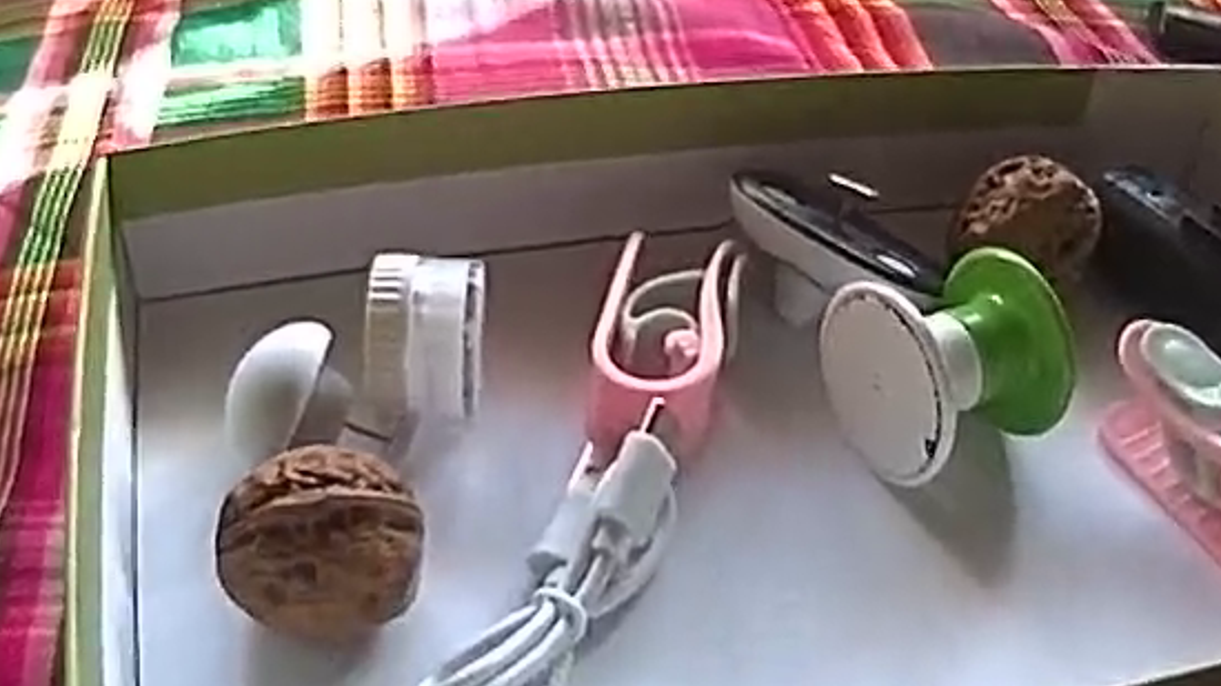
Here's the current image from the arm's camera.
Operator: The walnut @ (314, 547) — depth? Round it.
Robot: 19 centimeters
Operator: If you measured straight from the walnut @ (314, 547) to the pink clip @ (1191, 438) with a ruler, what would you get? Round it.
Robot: 14 centimeters
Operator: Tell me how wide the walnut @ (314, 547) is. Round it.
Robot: 3 centimeters
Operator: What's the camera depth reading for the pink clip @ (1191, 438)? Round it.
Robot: 21 centimeters
